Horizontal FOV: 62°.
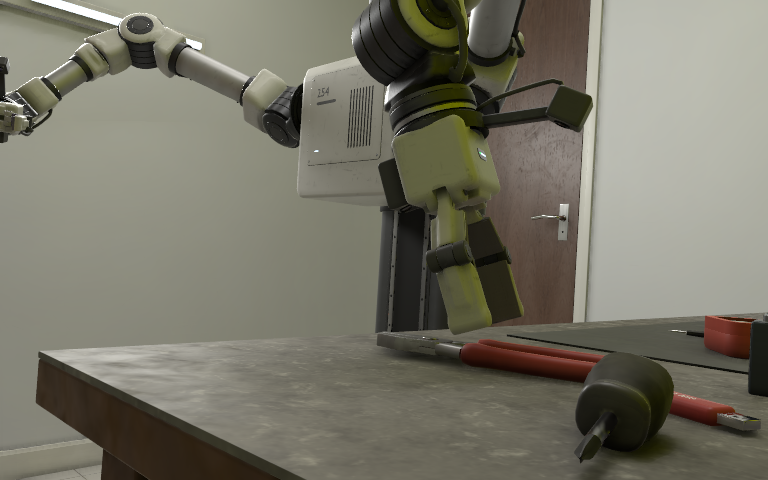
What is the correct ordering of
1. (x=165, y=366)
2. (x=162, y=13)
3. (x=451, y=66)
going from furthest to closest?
(x=162, y=13)
(x=451, y=66)
(x=165, y=366)

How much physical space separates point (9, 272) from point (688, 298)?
2304 millimetres

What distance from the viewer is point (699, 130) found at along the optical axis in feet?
7.346

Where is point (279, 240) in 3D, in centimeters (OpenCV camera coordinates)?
(-46.8, 0.2, 286.8)

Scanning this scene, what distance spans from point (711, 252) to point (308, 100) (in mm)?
1613

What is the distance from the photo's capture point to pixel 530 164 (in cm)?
272.7

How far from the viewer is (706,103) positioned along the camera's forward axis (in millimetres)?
2228

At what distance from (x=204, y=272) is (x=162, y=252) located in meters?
0.199

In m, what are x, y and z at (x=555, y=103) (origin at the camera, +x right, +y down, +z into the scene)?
(0.113, -0.090, 0.421)

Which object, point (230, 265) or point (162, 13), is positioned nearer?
point (162, 13)

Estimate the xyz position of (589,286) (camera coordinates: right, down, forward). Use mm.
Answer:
(801, 181, 2497)

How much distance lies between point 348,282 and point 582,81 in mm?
1417

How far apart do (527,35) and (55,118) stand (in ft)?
6.246

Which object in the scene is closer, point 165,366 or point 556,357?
point 165,366

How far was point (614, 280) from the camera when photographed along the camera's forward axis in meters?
2.426

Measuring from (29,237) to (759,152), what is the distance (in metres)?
2.442

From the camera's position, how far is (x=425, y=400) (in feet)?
1.040

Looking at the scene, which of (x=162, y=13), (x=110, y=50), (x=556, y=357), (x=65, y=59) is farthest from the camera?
(x=162, y=13)

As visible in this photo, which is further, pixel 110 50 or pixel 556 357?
pixel 110 50

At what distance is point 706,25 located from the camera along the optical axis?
2245 mm

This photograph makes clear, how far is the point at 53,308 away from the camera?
7.275 feet

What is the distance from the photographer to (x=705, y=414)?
0.985ft

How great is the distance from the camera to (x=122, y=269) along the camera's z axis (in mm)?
2381
